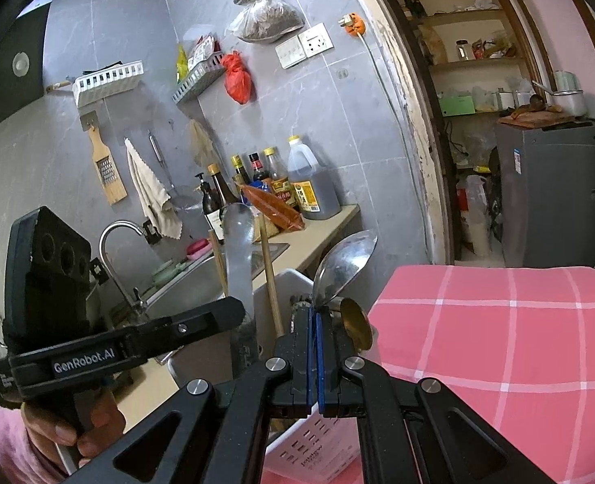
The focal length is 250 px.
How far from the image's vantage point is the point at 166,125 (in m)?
0.78

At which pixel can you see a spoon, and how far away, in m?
[342,265], 0.109 m

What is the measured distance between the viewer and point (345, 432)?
0.14m

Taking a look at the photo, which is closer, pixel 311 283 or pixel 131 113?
pixel 311 283

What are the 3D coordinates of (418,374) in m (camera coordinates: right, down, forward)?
(0.131, 0.143, 0.222)

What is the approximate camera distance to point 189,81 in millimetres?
687

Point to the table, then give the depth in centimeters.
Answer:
(509,342), 18.2 centimeters

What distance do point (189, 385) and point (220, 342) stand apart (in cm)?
9.6

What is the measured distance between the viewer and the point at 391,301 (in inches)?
13.15

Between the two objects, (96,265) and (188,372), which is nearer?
(188,372)

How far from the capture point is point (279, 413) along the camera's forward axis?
0.06 metres

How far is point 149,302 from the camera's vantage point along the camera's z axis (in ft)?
2.11

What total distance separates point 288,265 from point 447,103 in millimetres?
1535

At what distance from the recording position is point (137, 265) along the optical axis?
715 mm

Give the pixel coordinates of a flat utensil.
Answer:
(239, 261)

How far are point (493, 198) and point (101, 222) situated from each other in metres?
1.93

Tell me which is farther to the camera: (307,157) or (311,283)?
(307,157)

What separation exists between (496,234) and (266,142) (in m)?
1.51

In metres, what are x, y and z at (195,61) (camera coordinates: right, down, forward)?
(-0.351, -0.613, 0.633)

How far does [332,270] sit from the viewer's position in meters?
0.11
